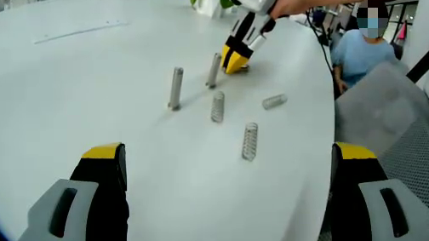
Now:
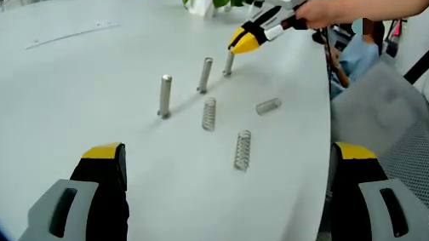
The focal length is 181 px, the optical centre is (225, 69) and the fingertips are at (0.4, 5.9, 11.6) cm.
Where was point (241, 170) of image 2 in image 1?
[248, 161]
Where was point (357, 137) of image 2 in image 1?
[361, 134]
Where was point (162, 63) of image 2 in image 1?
[170, 59]
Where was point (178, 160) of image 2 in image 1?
[186, 150]
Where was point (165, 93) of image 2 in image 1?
[176, 85]
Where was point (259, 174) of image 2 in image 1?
[265, 165]
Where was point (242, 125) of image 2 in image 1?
[249, 118]
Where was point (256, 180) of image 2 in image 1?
[262, 171]
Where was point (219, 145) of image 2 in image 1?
[226, 137]
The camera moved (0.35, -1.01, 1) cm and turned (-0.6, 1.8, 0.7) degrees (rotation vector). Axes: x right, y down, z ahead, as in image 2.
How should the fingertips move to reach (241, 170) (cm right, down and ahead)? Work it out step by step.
In image 1: (248, 161)
Lens distortion: too large to triangulate
Depth ~ 17.4 cm
Right of the camera ~ 1.7 cm
Down from the camera ~ 11.0 cm
Offset = (right, down, depth) - fingertips = (1.7, 11.0, 17.4) - (0.4, 5.9, 11.6) = (1.3, 5.1, 5.8) cm
Is that point where the fingertips would close? no
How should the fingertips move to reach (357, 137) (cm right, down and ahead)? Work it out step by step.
In image 1: (361, 134)
Lens distortion: too large to triangulate
Depth ~ 23.2 cm
Right of the camera ~ 22.7 cm
Down from the camera ~ 11.7 cm
Offset = (right, down, depth) - fingertips = (22.7, 11.7, 23.2) - (0.4, 5.9, 11.6) = (22.3, 5.8, 11.6) cm
Is that point where the fingertips would close? no
